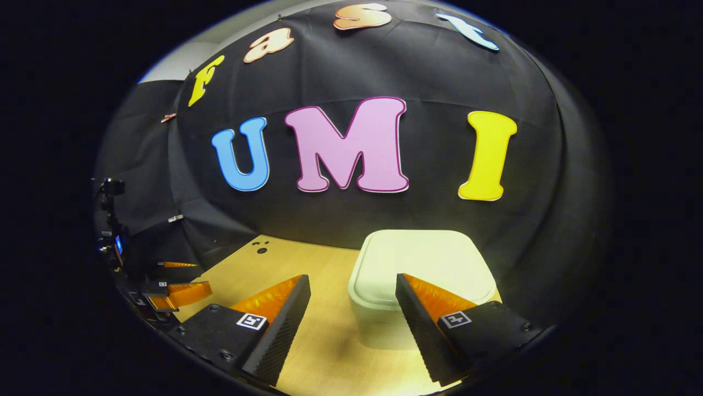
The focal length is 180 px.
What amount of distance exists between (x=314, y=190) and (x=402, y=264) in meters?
0.418

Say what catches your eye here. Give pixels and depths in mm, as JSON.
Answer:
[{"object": "lid", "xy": [423, 261], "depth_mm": 246}]

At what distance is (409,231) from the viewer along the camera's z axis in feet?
1.121

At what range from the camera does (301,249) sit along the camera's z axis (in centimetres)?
75.4

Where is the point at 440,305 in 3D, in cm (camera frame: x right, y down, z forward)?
(5.6, 7.2, 8.3)

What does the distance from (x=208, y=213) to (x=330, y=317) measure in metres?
0.878

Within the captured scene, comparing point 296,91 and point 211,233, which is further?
point 211,233

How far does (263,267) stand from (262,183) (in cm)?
38.5

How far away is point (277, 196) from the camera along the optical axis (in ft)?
2.087

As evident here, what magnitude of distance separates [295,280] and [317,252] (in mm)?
637

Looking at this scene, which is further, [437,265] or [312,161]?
[312,161]

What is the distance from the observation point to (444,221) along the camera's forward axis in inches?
20.28

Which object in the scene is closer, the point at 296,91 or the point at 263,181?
the point at 296,91

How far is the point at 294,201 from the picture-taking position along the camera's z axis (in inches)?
24.87

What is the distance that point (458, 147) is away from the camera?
383 mm

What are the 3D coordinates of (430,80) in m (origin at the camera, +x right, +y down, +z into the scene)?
(0.203, -0.360, 0.311)

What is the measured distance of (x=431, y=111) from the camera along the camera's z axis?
35.8 centimetres

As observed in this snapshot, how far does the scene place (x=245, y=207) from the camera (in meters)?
0.724
